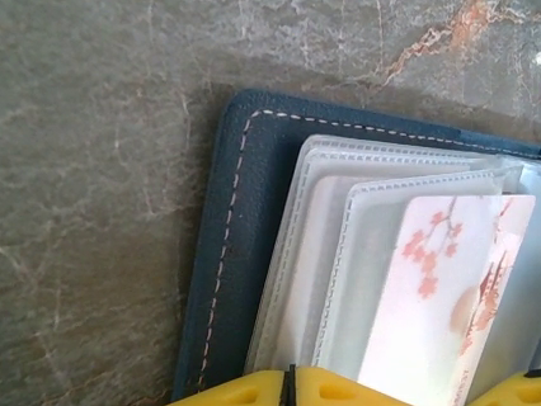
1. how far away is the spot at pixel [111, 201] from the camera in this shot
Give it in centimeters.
Around 7.2 centimeters.
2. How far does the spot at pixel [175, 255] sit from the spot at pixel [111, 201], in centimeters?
approx 1.5 centimeters
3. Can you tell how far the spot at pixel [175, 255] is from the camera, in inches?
Depth: 3.2 inches.
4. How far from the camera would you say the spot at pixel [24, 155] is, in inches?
Estimated at 2.5 inches.
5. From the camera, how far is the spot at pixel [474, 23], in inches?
Close to 4.6 inches.
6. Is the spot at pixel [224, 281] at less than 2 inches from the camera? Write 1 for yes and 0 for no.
0
